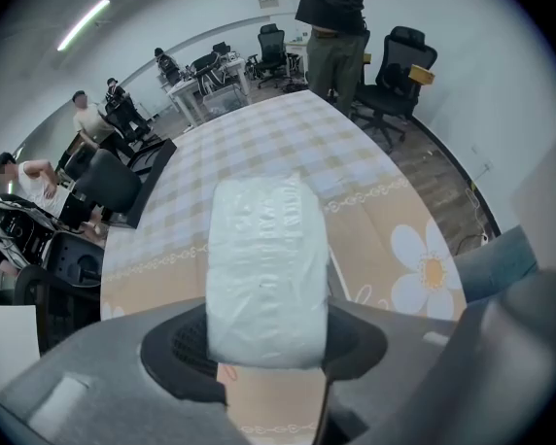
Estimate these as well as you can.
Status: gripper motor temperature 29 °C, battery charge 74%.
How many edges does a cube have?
12 edges

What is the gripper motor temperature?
29 °C

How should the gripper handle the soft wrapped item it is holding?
Grip it gently from the sides so the wrapping doesn't get crushed or torn.

How far back from the lens is the white plastic-wrapped tissue pack @ (266, 259), in centimeters? Number only.
7.0

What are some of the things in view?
Table, tablecloth, office chairs, people, wrapped white pack

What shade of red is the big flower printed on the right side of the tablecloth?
It isn't red; its petals are white.

